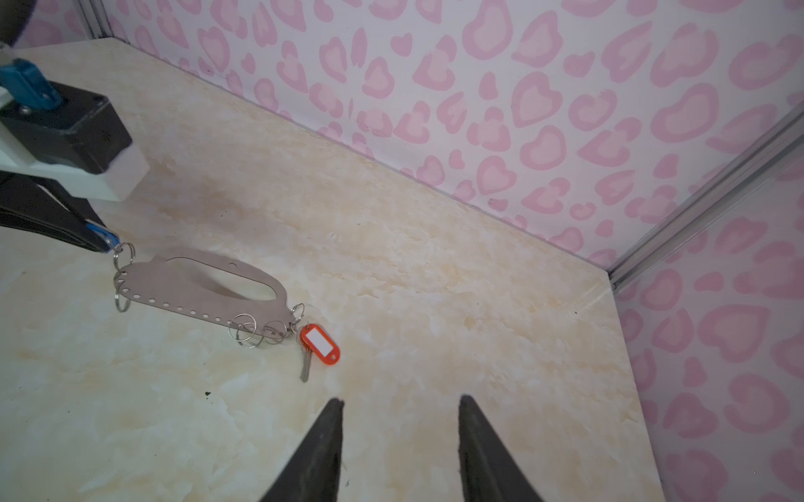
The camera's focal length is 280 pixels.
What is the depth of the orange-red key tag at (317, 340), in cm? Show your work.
Actual size ≈ 4.8 cm
Edge pixels: (304, 327), (337, 361)
Size in the image = √((337 - 304)² + (361 - 327)²) = 47 px
Distance from the camera = focal length · actual size / size in the image = 280 · 4.8 / 47 = 28.6 cm
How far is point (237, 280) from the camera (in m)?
0.326
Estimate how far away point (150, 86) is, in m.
0.520
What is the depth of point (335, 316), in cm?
32.9
